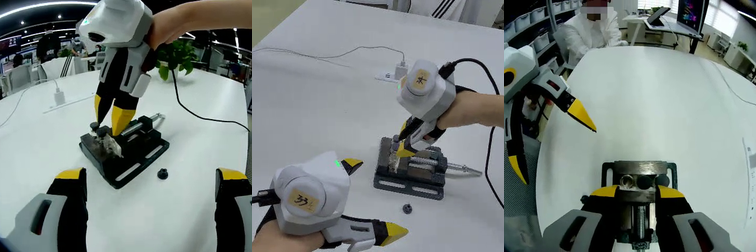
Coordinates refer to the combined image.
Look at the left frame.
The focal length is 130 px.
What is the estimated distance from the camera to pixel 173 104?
17.78 inches

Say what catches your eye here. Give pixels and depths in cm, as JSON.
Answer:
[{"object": "potted plant", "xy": [177, 58], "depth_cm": 61.2}]

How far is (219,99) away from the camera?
1.682 feet

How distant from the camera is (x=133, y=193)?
0.583 feet

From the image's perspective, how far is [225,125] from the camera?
318 millimetres

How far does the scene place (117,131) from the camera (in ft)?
0.60

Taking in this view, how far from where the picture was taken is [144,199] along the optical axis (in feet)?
0.55

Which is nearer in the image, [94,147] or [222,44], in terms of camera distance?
[94,147]

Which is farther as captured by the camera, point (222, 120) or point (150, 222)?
point (222, 120)

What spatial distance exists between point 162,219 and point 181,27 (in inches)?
10.37

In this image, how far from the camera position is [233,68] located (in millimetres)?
3094

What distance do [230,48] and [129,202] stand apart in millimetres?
6366

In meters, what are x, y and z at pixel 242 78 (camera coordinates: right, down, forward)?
(4.302, -1.754, 2.983)

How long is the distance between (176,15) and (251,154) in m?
0.37

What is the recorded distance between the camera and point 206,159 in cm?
22.0

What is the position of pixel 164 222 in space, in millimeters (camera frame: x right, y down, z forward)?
(45, 136, 133)

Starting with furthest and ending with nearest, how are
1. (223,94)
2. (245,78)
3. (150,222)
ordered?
(245,78) → (223,94) → (150,222)

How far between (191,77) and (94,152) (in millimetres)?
1063
